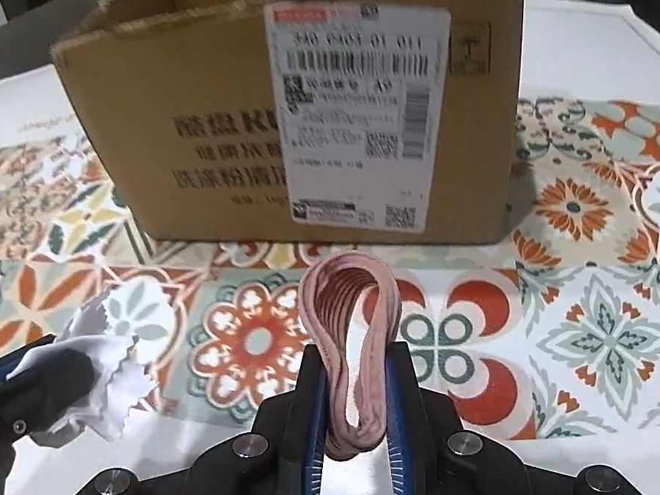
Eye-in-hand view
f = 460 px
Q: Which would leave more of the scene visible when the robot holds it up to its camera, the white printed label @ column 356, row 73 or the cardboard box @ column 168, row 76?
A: the white printed label
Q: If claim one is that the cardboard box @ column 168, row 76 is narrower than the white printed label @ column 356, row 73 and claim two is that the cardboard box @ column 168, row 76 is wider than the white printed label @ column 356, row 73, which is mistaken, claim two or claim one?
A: claim one
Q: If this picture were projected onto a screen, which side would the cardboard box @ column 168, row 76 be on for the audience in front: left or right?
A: left
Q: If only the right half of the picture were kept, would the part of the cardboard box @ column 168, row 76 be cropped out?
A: yes
